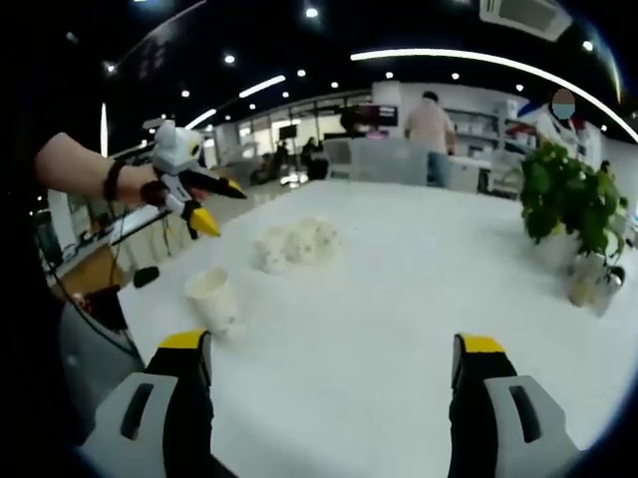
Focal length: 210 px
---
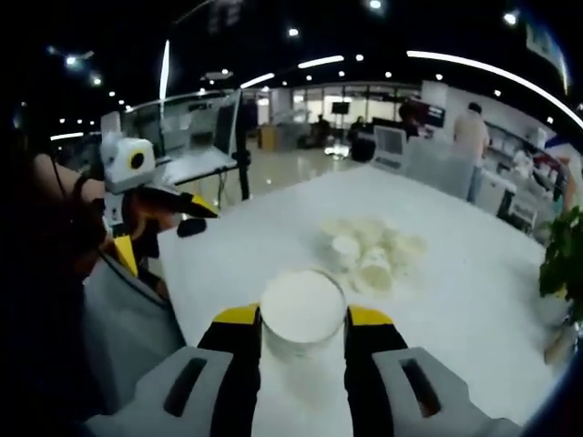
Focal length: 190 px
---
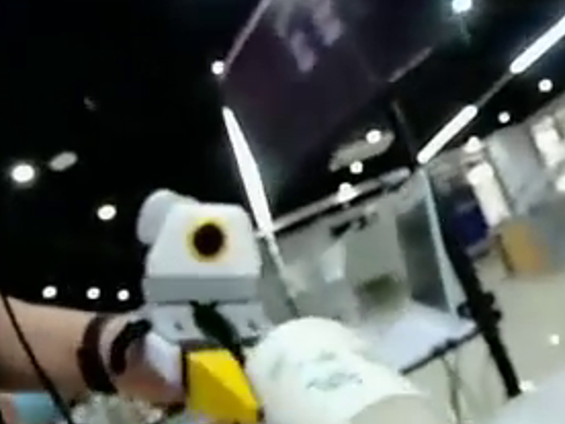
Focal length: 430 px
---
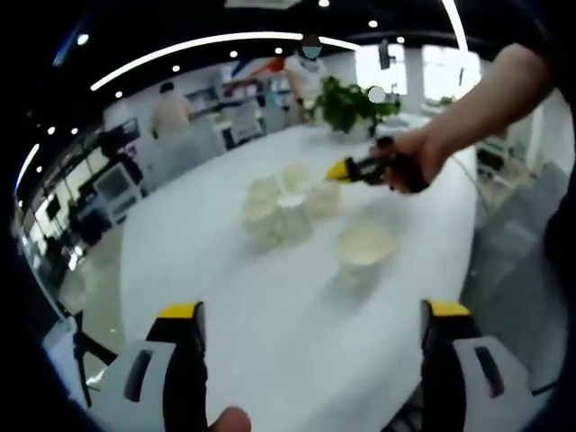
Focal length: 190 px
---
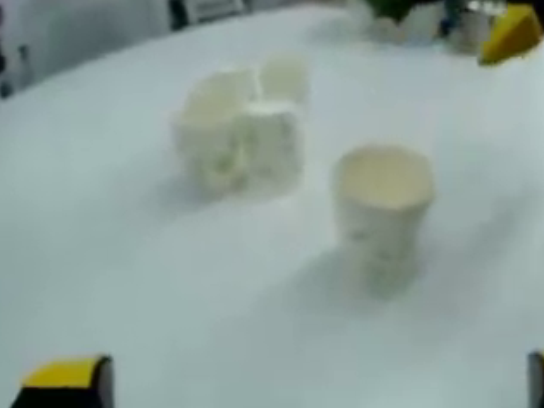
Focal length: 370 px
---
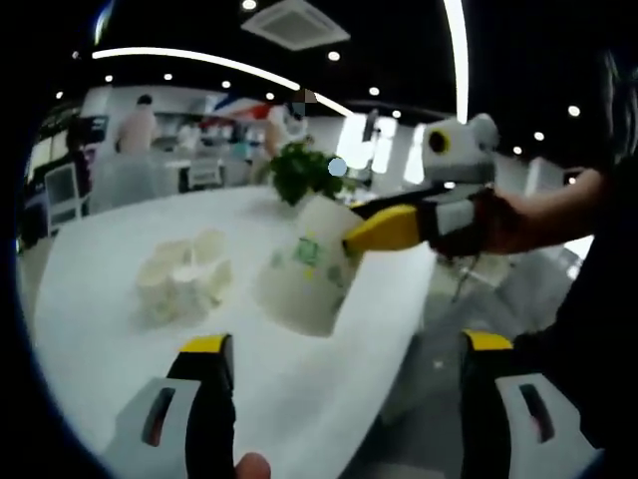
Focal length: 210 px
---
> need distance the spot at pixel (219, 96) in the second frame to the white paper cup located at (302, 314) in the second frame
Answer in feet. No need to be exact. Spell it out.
Twenty-one feet
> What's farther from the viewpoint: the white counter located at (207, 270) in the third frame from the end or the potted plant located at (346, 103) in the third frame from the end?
The potted plant
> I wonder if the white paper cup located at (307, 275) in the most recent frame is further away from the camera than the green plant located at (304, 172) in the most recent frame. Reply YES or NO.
NO
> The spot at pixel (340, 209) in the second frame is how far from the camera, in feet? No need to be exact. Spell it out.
Two feet
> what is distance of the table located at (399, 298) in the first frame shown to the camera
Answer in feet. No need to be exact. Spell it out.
One foot
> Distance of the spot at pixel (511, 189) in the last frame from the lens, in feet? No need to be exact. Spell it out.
Eleven feet
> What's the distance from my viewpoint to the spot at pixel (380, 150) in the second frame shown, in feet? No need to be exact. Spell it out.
Seven feet
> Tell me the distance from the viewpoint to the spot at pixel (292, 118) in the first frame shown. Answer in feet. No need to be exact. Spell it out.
Seventeen feet
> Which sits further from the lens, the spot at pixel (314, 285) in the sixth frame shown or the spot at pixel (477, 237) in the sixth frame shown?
The spot at pixel (477, 237) in the sixth frame shown
